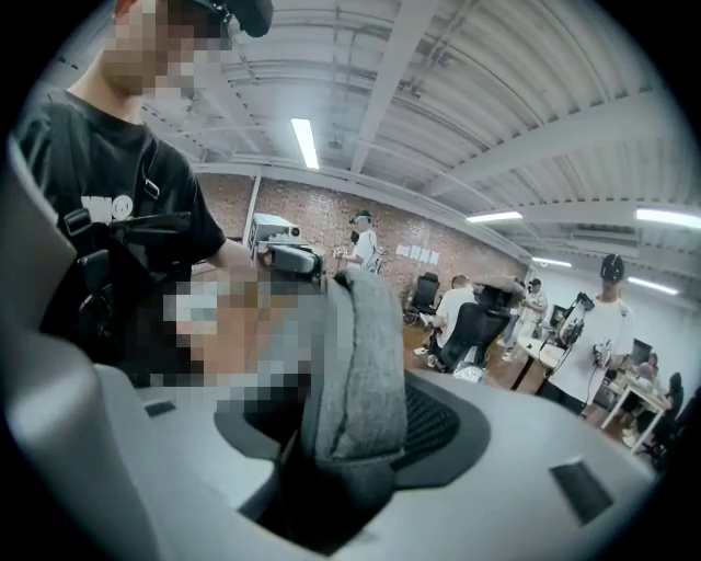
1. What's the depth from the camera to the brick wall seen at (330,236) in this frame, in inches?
Approximately 135.3 in
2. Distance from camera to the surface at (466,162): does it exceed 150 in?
Nope
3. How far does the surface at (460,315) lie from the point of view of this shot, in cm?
Approximately 120.6 cm
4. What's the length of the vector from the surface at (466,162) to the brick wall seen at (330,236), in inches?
Approximately 110.0 in
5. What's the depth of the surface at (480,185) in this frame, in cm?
Approximately 228.8 cm
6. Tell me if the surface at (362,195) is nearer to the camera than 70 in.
Nope
